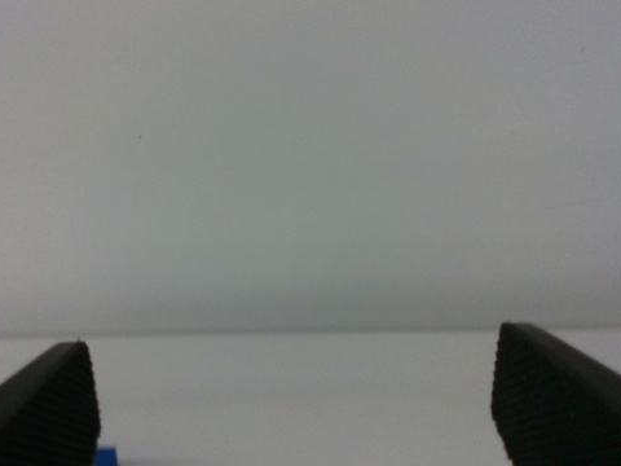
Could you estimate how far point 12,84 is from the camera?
0.587m

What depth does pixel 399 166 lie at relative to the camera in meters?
0.632

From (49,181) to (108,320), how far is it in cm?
17.1

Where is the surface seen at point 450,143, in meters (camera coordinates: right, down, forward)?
(0.147, -0.094, 0.628)

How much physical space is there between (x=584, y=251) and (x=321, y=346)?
31.2cm

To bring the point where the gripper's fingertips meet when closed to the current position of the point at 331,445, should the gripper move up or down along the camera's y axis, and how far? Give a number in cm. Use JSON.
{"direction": "down", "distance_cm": 12.9}

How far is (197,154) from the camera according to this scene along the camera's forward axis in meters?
0.617

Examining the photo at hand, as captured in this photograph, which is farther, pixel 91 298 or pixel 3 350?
pixel 91 298

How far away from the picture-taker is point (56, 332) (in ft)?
2.191

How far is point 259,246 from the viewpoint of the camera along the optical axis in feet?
2.133

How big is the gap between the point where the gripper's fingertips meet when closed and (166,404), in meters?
0.409

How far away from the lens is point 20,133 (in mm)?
601

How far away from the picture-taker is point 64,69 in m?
0.585

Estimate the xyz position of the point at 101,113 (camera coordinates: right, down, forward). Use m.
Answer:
(-0.218, -0.125, 0.600)

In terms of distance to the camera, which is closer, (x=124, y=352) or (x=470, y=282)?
(x=124, y=352)

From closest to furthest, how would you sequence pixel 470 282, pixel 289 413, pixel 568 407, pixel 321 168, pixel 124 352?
pixel 568 407, pixel 289 413, pixel 124 352, pixel 321 168, pixel 470 282

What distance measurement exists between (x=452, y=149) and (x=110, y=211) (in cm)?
37.4

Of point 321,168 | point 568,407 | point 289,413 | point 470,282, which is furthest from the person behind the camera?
point 470,282

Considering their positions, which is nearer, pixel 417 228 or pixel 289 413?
pixel 289 413

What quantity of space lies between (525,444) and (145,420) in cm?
41.6

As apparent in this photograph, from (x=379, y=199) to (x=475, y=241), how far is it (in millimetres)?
117

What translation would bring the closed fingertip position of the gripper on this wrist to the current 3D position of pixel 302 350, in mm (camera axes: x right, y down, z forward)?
(-7, 86, 473)

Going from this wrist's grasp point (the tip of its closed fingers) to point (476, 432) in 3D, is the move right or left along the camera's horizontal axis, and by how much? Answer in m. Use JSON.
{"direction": "right", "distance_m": 0.131}

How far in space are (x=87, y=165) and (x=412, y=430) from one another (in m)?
0.418

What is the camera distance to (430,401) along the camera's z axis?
1.674ft

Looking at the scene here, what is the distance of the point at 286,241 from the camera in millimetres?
650

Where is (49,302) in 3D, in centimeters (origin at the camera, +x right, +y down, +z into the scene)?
(-30.1, 8.0, 65.7)
